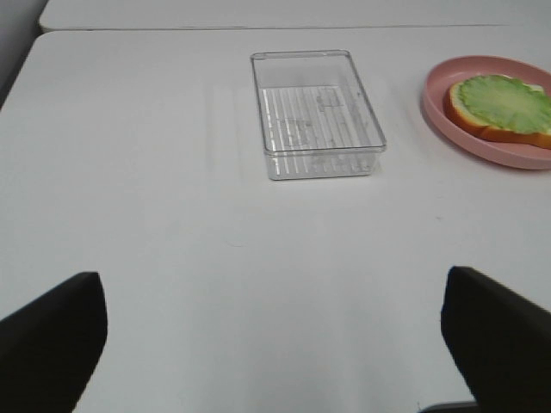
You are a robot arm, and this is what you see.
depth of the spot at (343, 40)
It's about 67.1 cm away.

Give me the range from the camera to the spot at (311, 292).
Roughly 38.4 cm from the viewpoint.

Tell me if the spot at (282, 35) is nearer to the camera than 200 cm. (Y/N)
Y

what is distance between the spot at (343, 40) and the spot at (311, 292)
The distance is about 44.0 cm.

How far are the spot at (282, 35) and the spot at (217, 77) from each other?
About 15.0 cm.

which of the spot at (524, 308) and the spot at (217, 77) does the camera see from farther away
The farther one is the spot at (217, 77).

